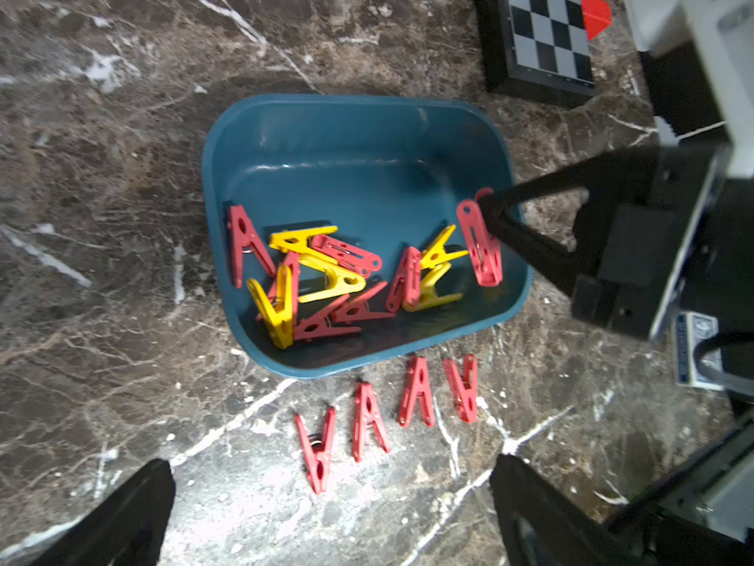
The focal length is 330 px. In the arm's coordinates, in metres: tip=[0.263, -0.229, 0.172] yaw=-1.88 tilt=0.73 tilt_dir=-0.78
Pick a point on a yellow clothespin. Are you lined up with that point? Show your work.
Yellow clothespin: pixel (429, 300)
Going straight down, the gripper lands at: (247, 394)
Gap right in the image ≈ 0.150 m
Gap up in the image ≈ 0.068 m
Image right, in the arm's axes = (cos(yaw), sin(yaw)) = (cos(-1.88), sin(-1.88)) = (-0.304, -0.953)
Image up, in the arm's axes = (-sin(yaw), cos(yaw)) = (0.953, -0.304)
Move = gap right · image right + gap up · image up = 0.150 · (-0.304, -0.953) + 0.068 · (0.953, -0.304) = (0.019, -0.164) m
Goal = tip + move = (0.263, -0.229) + (0.019, -0.164) = (0.282, -0.393) m
Length of the move = √(0.019² + (-0.164)²) = 0.165 m
Lined up (within 0.02 m)? 0.165 ≥ 0.02, so no
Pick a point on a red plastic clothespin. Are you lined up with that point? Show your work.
Red plastic clothespin: pixel (419, 383)
Going straight down, the gripper lands at: (247, 394)
Gap right in the image ≈ 0.141 m
Gap up in the image ≈ 0.002 m
Image right, in the arm's axes = (cos(yaw), sin(yaw)) = (cos(-1.88), sin(-1.88)) = (-0.304, -0.953)
Image up, in the arm's axes = (-sin(yaw), cos(yaw)) = (0.953, -0.304)
Move = gap right · image right + gap up · image up = 0.141 · (-0.304, -0.953) + 0.002 · (0.953, -0.304) = (-0.041, -0.135) m
Goal = tip + move = (0.263, -0.229) + (-0.041, -0.135) = (0.222, -0.364) m
Length of the move = √((-0.041)² + (-0.135)²) = 0.141 m
Lined up (within 0.02 m)? 0.141 ≥ 0.02, so no
